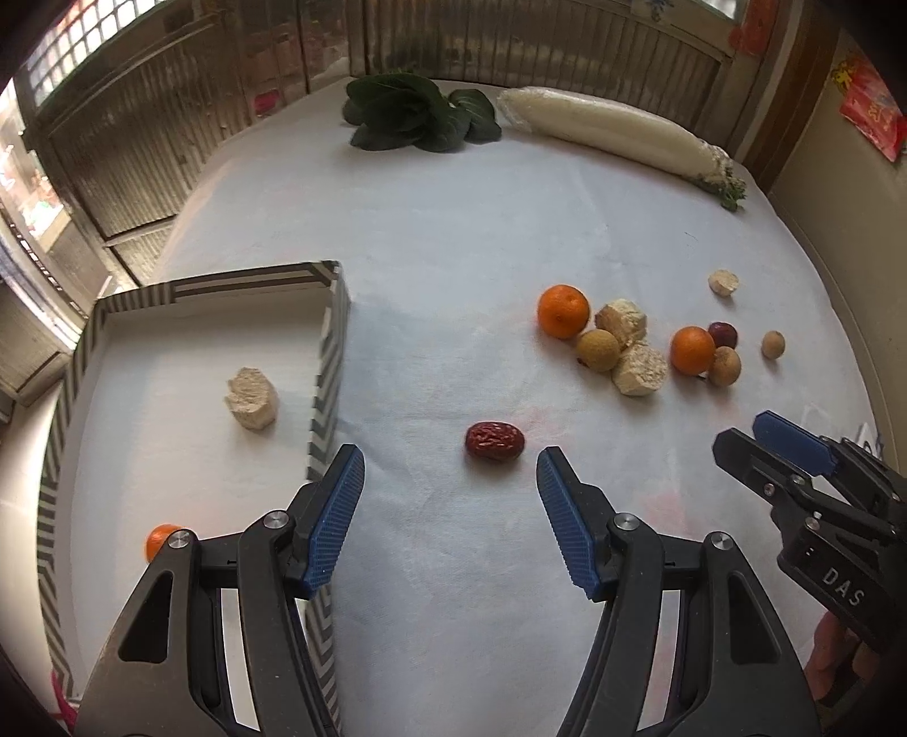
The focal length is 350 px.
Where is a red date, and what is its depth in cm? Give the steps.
Location: (495, 441)
Edge pixels: (464, 442), (525, 442)
Size in pixels = 525 - 464 = 61 px
True size: about 2.9 cm
Distance = focal length * true size / size in pixels = 350 * 2.9 / 61 = 16.6 cm
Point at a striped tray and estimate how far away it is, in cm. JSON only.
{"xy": [329, 341], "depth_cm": 16.3}
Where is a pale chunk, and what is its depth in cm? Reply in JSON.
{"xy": [253, 398], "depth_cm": 15.7}
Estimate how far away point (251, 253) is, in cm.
23.1
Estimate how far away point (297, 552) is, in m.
0.068
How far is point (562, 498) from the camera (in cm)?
9.1
